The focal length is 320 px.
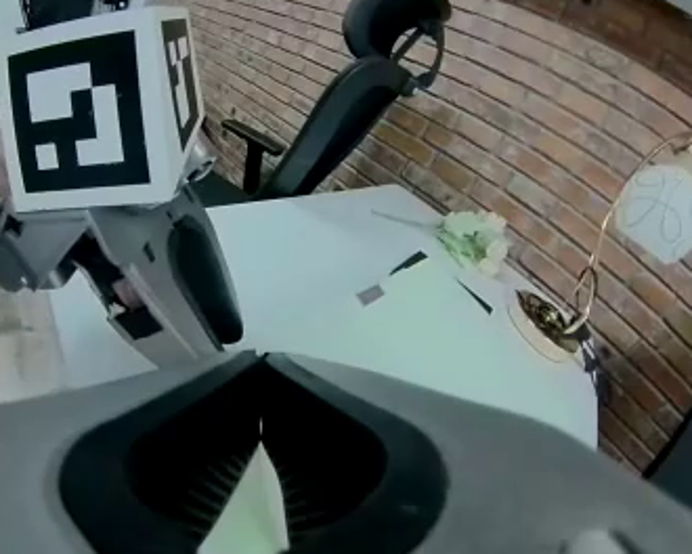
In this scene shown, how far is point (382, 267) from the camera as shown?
0.487 m

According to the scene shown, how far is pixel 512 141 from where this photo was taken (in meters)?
0.695

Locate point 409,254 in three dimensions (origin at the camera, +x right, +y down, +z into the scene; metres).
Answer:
(0.109, -0.036, 0.556)

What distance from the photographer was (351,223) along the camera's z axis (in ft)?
1.801

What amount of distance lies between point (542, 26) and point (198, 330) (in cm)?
89.3

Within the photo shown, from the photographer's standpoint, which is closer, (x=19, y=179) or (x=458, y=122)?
(x=19, y=179)

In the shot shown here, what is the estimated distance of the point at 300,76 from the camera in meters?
0.946

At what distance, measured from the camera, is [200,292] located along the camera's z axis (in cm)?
19.3

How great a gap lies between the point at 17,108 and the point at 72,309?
8.10 inches

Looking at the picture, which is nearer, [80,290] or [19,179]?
[19,179]

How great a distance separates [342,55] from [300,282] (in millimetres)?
831

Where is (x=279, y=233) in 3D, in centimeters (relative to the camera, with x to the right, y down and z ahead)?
(-9.0, -5.8, 43.0)

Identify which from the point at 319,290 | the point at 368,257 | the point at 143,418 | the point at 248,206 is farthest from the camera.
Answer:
the point at 368,257

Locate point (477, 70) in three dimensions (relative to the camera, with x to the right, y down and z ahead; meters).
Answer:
(0.350, -0.480, 0.675)

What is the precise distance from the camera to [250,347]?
28.2 centimetres

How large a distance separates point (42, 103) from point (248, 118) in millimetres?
1261

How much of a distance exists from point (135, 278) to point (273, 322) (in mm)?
210

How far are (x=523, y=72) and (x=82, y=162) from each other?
2.828 ft

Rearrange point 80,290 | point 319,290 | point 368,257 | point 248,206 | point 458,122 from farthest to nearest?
1. point 458,122
2. point 368,257
3. point 248,206
4. point 319,290
5. point 80,290

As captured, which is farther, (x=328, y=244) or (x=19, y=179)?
(x=328, y=244)

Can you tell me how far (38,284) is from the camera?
9.4cm

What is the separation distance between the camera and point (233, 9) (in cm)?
101.0

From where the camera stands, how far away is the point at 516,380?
1.398 ft
